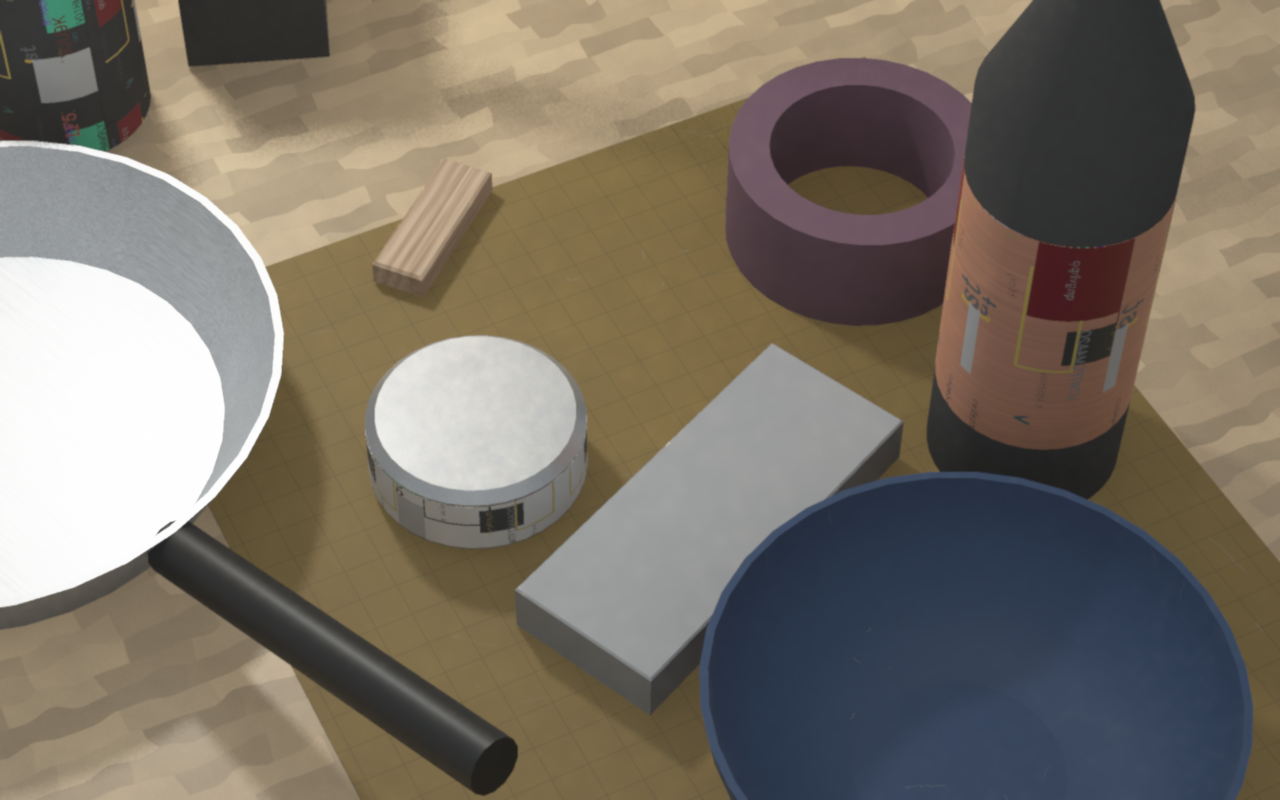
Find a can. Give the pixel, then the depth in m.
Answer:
(477, 442), 1.039 m

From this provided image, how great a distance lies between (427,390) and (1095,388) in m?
0.253

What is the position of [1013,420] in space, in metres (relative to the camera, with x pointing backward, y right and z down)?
(-1.023, 0.139, 0.008)

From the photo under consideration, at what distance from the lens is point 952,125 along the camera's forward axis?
1134 millimetres

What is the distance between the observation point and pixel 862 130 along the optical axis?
1.169 meters

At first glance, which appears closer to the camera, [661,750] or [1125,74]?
[1125,74]

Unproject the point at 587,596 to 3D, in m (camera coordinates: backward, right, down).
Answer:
(-1.007, -0.019, 0.072)

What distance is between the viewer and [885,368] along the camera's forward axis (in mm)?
1112

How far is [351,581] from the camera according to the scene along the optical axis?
40.94 inches

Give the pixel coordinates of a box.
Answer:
(700,523)

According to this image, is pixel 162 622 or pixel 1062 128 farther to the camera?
pixel 162 622

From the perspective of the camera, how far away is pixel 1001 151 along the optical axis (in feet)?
3.067

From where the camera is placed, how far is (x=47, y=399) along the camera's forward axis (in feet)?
3.581

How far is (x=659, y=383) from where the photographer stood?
1.105 metres

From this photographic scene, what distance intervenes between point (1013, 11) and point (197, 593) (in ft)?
1.609

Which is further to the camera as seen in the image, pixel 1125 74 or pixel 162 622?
pixel 162 622

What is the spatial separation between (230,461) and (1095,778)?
13.38 inches

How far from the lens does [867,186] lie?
117.8cm

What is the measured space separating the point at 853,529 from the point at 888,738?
7.7 cm
